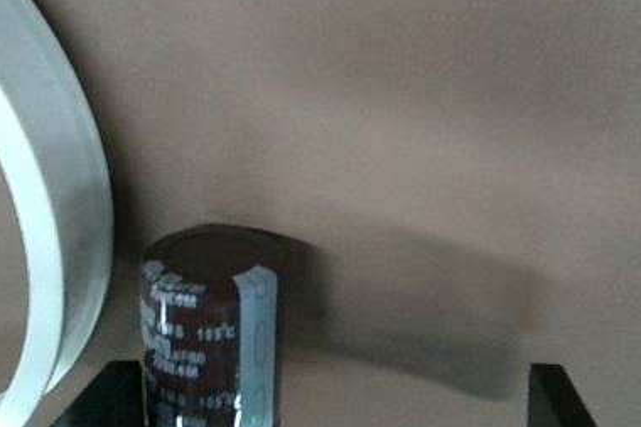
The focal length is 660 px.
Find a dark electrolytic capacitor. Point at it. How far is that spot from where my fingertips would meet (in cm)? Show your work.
Where the fingertips would meet: at (335, 399), depth ≈ 16.4 cm
Dark electrolytic capacitor: at (208, 279), depth ≈ 12.9 cm
Ahead = object depth - fingertip depth = 12.9 - 16.4 = -3.5 cm
Right of the fingertips ≈ -2.3 cm
Down from the fingertips ≈ -3.7 cm
Straight-line distance = √(ahead² + right² + down²) = √((-3.5)² + (-2.3)² + (-3.7)²) = 5.6 cm
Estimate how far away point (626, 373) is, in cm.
15.4
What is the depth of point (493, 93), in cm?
13.4
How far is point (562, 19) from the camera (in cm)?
12.7
